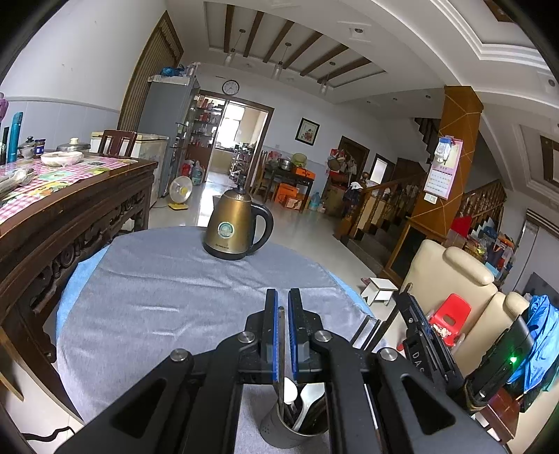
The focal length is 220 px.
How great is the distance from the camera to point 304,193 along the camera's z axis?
445.7 centimetres

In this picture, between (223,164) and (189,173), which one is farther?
(223,164)

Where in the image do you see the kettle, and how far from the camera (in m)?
[235,225], 0.639 m

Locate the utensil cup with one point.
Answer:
[280, 431]

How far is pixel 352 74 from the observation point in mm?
2538

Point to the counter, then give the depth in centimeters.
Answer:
(157, 297), 40.7 centimeters

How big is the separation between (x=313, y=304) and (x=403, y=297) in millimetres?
409

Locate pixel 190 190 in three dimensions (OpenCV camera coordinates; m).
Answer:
(-1.131, -0.628, 2.509)

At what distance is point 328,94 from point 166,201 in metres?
3.759

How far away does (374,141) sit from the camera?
4.717 m

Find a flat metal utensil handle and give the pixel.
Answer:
[281, 335]

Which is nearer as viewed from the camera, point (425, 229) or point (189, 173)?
point (425, 229)

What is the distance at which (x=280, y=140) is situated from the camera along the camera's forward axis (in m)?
4.299

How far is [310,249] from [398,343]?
61.26 inches

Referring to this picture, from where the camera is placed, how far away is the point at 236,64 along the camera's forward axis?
308.7 centimetres

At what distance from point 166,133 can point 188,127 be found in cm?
101.8

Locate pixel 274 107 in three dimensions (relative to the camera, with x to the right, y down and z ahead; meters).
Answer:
(-0.106, -2.813, 3.929)

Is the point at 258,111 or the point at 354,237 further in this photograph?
the point at 258,111

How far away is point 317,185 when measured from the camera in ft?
16.082

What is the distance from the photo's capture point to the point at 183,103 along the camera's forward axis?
2127 millimetres

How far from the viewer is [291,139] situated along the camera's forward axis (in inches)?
171.06
